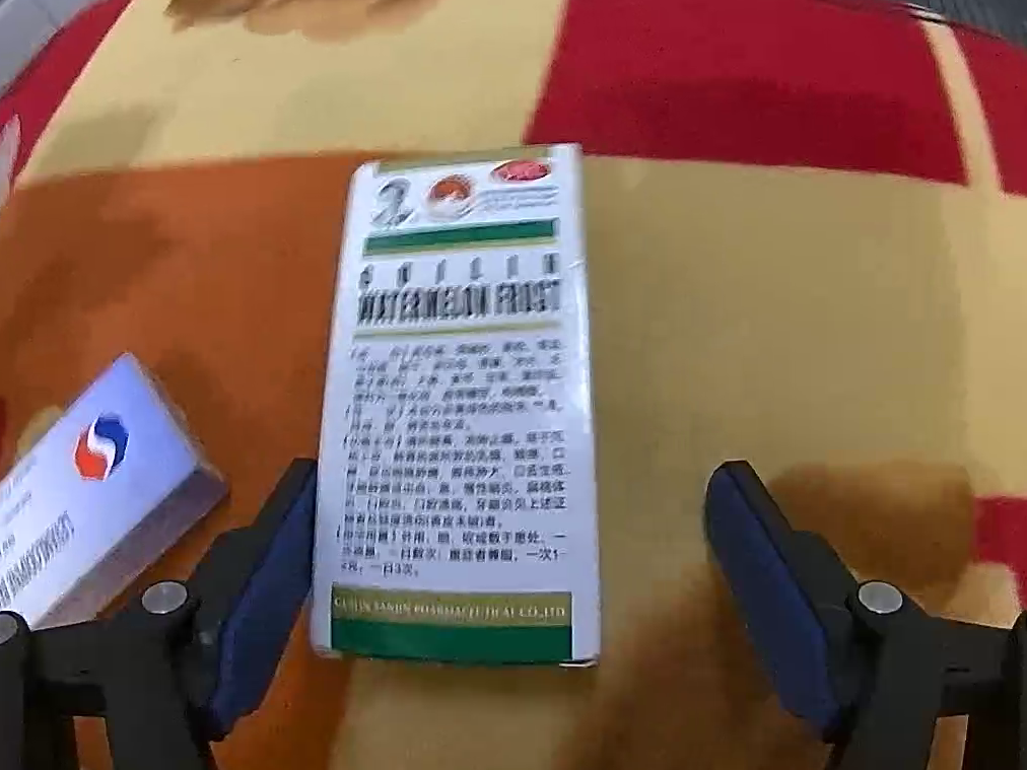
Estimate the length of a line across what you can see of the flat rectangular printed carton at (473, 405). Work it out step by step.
Real size ~ 5.0 cm
Opposite edges: (324, 405), (593, 405)
Apparent size = 593 - 324 = 269 px
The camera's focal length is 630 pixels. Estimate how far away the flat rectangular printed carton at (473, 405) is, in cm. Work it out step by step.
Depth = focal length * real size / apparent size = 630 * 5.0 / 269 = 11.7 cm
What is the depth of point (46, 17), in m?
0.545
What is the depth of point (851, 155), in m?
0.146
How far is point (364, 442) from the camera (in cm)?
11.1
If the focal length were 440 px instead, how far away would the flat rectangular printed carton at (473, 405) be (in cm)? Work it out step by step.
Depth = focal length * real size / apparent size = 440 * 5.0 / 269 = 8.2 cm
